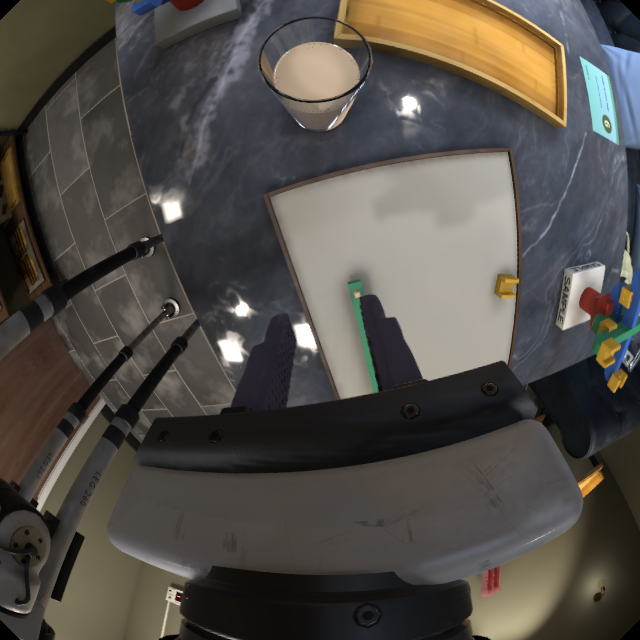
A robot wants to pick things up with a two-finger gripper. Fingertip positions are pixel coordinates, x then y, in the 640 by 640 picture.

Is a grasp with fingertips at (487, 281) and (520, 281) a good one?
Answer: Yes

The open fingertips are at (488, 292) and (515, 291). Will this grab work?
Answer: Yes

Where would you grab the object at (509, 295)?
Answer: [[491, 284], [515, 285]]

